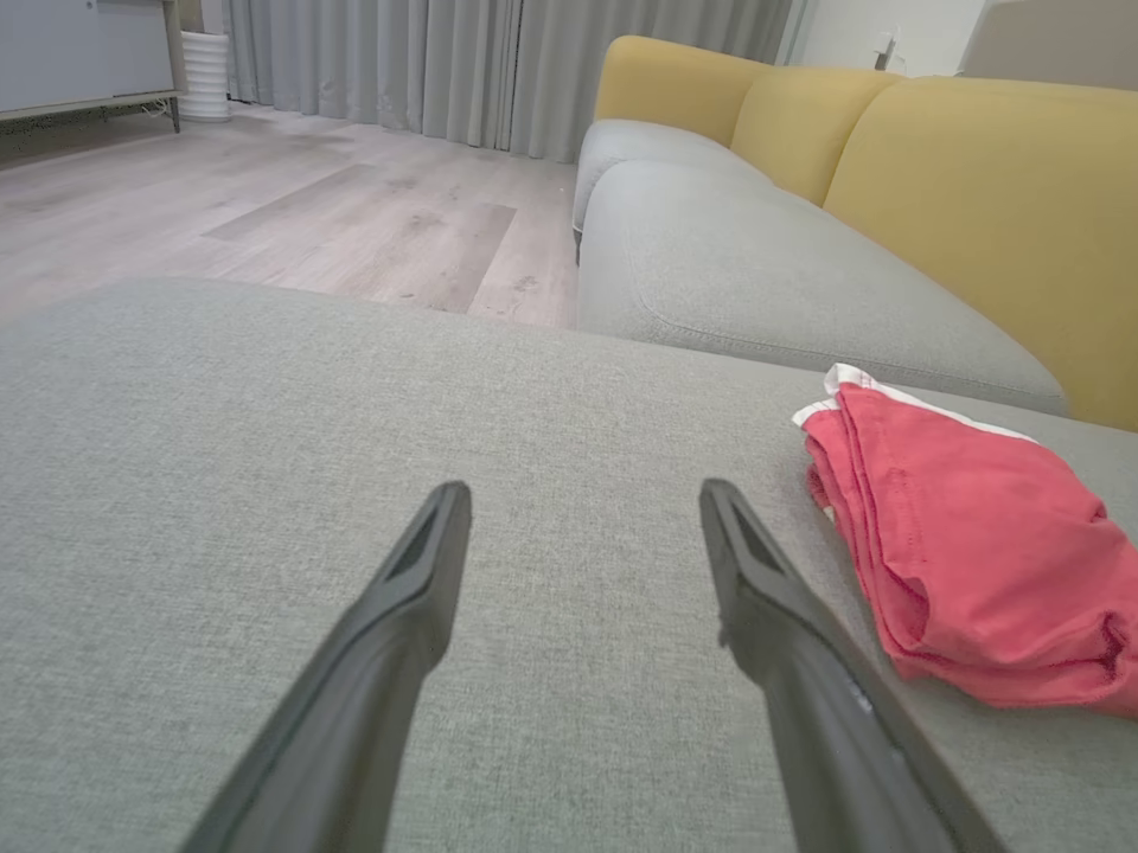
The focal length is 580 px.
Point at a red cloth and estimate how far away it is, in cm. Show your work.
Position in the image: (1027, 611)
Opposite edges: (838, 385), (1098, 710)
Apparent size = sqrt((1098 - 838)^2 + (710 - 385)^2) = 416 px
Actual size ≈ 15.8 cm
Distance = focal length * actual size / apparent size = 580 * 15.8 / 416 = 22.0 cm
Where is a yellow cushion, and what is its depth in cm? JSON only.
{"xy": [805, 102], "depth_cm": 176.5}
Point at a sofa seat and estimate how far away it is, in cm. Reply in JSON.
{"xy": [727, 270], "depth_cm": 70.3}
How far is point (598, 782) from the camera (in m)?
0.169
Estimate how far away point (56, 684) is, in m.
0.164
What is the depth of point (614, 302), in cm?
72.0
